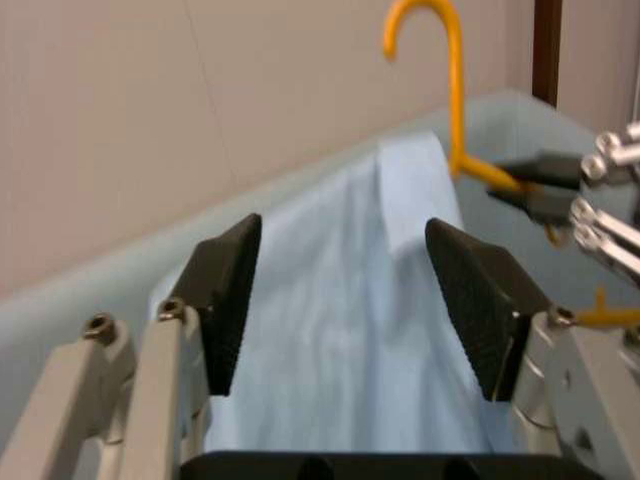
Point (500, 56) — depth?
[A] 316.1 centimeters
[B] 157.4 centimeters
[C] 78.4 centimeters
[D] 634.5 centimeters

C

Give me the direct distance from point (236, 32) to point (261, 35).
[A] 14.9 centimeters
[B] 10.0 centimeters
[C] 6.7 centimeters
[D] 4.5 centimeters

D

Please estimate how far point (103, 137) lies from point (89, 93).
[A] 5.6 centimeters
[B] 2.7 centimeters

A

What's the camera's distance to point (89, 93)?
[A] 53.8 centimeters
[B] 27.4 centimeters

A

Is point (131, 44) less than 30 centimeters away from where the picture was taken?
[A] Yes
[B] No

B

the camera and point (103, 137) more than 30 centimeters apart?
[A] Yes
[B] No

A

